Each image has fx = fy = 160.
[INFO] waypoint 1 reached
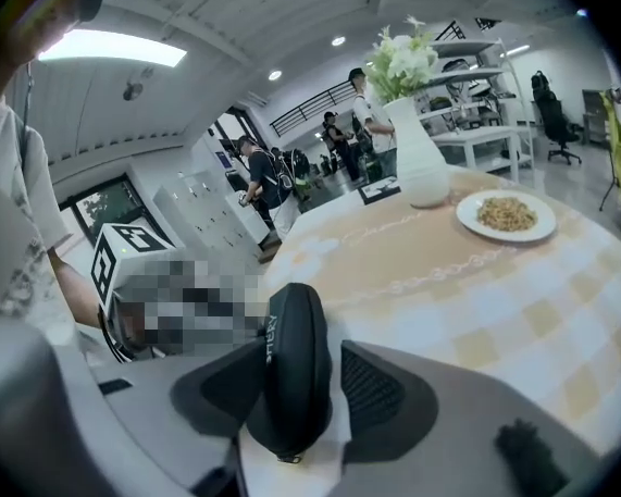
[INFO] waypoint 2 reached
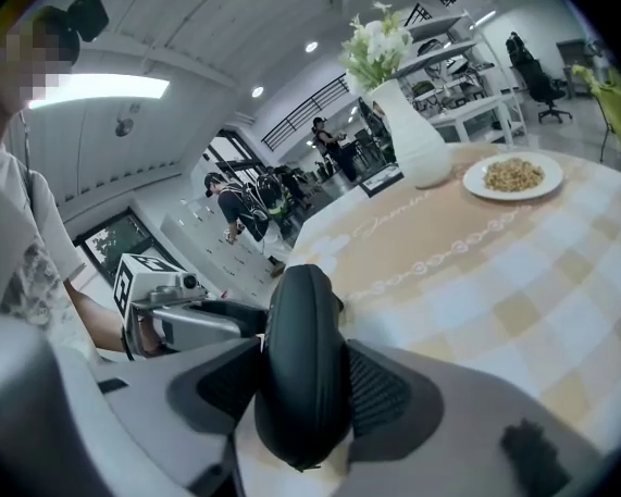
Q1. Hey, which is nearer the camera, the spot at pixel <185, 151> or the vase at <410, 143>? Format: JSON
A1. {"result": "vase at <410, 143>"}

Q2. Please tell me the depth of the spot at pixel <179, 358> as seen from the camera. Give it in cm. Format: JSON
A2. {"result_cm": 5.6}

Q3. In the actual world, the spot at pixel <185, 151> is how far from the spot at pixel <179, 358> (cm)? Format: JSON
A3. {"result_cm": 372.9}

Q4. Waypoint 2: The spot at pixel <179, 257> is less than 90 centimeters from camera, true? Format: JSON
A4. {"result": false}

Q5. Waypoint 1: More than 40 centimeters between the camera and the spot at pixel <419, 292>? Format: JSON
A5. {"result": false}

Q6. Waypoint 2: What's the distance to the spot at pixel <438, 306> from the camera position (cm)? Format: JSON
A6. {"result_cm": 11.4}

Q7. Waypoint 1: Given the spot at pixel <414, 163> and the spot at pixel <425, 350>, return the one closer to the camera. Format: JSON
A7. {"result": "spot at pixel <425, 350>"}

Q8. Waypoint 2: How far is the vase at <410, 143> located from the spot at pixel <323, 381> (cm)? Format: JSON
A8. {"result_cm": 34.9}

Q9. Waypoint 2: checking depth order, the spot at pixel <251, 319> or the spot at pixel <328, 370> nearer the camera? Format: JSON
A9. {"result": "spot at pixel <328, 370>"}

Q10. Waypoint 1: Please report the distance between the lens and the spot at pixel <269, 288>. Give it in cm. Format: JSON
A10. {"result_cm": 31.9}

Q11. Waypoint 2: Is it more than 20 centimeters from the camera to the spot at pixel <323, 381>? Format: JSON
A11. {"result": false}

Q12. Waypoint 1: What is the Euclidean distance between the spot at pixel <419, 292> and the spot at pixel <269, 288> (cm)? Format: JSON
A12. {"result_cm": 26.3}

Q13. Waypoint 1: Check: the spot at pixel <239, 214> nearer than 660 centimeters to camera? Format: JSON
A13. {"result": true}

